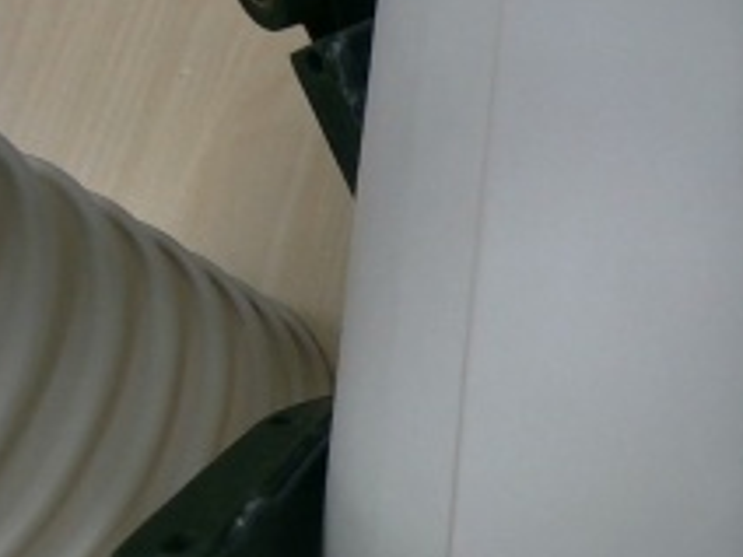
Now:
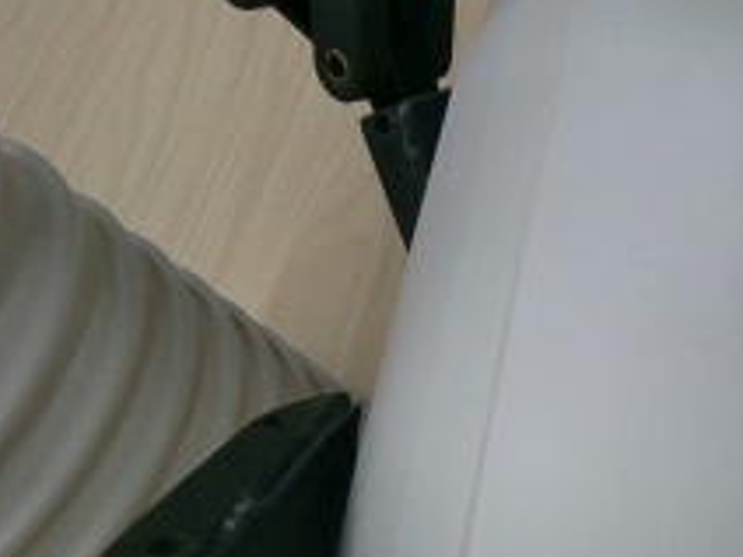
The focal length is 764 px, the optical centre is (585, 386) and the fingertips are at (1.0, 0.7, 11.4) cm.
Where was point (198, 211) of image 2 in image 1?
[107, 83]
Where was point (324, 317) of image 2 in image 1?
[252, 215]
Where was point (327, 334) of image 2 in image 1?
[256, 236]
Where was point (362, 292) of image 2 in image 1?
[294, 188]
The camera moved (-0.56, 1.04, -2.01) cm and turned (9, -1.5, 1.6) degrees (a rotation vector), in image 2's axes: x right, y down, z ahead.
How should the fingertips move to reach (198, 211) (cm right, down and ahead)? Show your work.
Match in image 1: (107, 83)
Lens distortion: small
Without the rotation = (107, 83) rotated by (-9, 1.5, -1.6) degrees = (149, 230)
Parallax in x = 149 - 198 = -49 px
Pixels from centre = 149 - 585 = -436 px
Depth = (focal length * move right - pixels from centre * move ahead) / parallax = (764 * (-0.56) - (-436) * (-2.01)) / (-49) = (-427.84 - 876.36) / (-49) = -1304.2 / (-49) = 26.6 cm
Right of the camera: about -13.7 cm
Down from the camera: about -6.1 cm
Offset = (right, down, depth) - fingertips = (-13.7, -6.1, 26.6) - (1.0, 0.7, 11.4) = (-14.7, -6.8, 15.2) cm
Is that point where the fingertips would close? no
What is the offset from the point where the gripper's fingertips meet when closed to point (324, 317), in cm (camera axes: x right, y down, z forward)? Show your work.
Match in image 1: (252, 215)
Lens distortion: small
Without the rotation = (252, 215) rotated by (-9, 1.5, -1.6) degrees = (279, 348)
Parallax in x = 279 - 324 = -45 px
Pixels from centre = 279 - 585 = -306 px
Depth = (focal length * move right - pixels from centre * move ahead) / parallax = (764 * (-0.56) - (-306) * (-2.01)) / (-45) = (-427.84 - 615.06) / (-45) = -1042.9 / (-45) = 23.2 cm
Right of the camera = (x - centre x) * depth / focal length = (324 - 585) * 23.2 / 764 = -7.9 cm
Down from the camera = (y - centre y) * depth / focal length = (317 - 386) * 23.2 / 764 = -2.1 cm
Offset = (right, down, depth) - fingertips = (-7.9, -2.1, 23.2) - (1.0, 0.7, 11.4) = (-8.9, -2.8, 11.8) cm
Is that point where the fingertips would close? no
